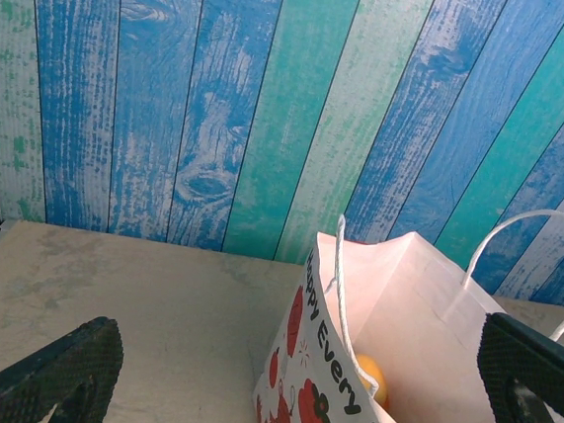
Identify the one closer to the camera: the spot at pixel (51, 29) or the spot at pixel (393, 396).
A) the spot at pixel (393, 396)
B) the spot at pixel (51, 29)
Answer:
A
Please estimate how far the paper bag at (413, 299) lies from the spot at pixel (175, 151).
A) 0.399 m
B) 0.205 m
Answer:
A
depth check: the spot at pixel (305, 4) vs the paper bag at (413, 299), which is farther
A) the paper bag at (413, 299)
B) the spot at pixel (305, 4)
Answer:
B
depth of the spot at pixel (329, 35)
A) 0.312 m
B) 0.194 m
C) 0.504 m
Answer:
C
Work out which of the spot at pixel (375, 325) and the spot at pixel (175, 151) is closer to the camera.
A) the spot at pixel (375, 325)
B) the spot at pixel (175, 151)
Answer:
A
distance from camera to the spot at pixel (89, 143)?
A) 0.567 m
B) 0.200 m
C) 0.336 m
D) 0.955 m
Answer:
A
